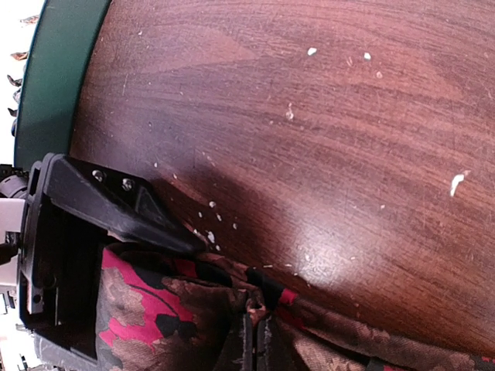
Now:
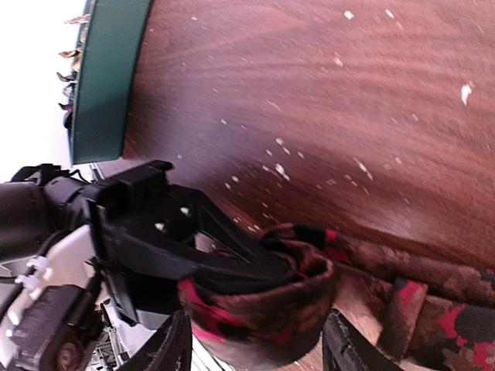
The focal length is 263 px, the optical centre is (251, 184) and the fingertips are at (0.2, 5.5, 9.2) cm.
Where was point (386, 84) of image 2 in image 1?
[351, 158]
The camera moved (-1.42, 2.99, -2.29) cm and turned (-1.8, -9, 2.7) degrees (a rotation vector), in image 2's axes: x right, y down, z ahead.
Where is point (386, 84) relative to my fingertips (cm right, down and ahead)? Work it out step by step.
In image 1: (351, 158)
Lens distortion: too large to triangulate
Depth ≈ 9.7 cm
Right of the camera ≈ 5.8 cm
Down from the camera ≈ -4.3 cm
Offset = (right, down, depth) − fingertips = (5.8, -4.3, 9.7) − (0.2, 5.5, 9.2) = (5.6, -9.8, 0.5) cm
Between the fingers? no
